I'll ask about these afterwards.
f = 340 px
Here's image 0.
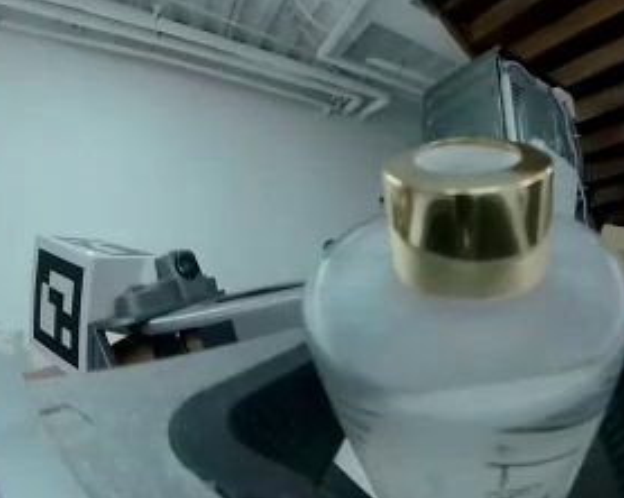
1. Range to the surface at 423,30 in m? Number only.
1.81
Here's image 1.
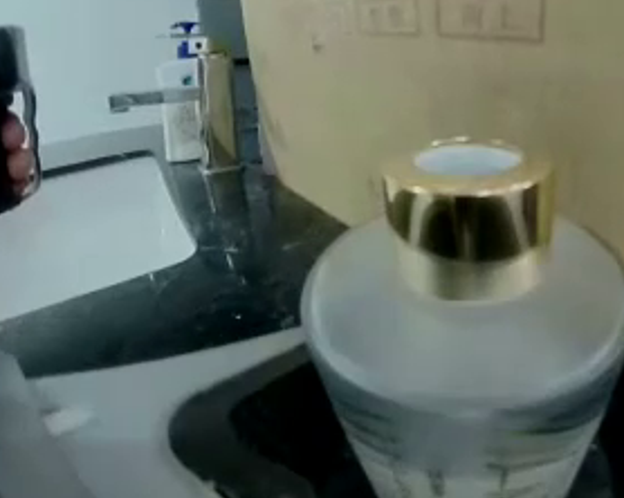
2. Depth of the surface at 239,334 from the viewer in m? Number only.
0.21
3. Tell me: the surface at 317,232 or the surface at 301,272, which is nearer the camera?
surface at 301,272
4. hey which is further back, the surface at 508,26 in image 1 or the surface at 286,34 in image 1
surface at 286,34 in image 1
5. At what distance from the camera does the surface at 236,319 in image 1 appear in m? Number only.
0.22
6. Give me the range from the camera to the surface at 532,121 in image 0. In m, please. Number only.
1.01
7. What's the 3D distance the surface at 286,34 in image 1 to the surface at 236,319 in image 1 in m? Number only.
0.21
